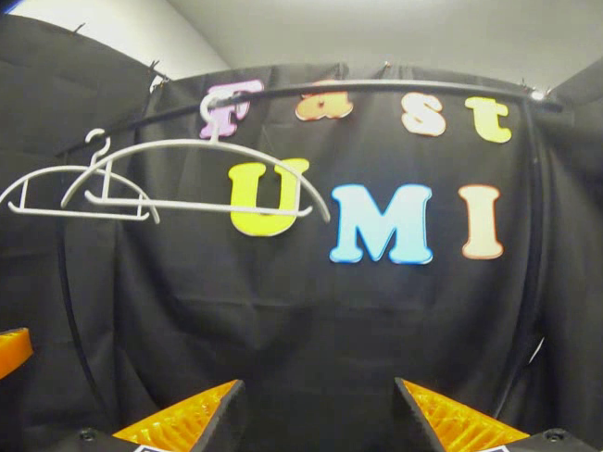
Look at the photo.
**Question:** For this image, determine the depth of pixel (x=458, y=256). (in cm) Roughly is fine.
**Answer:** 85

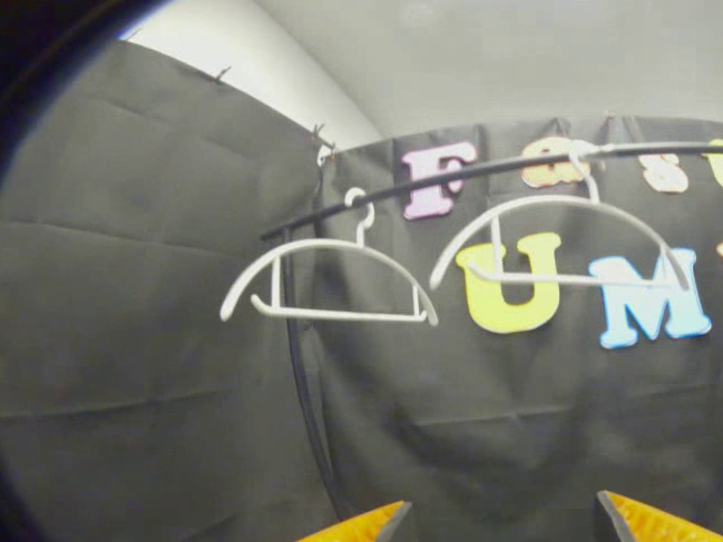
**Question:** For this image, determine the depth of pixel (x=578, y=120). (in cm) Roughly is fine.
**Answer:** 108

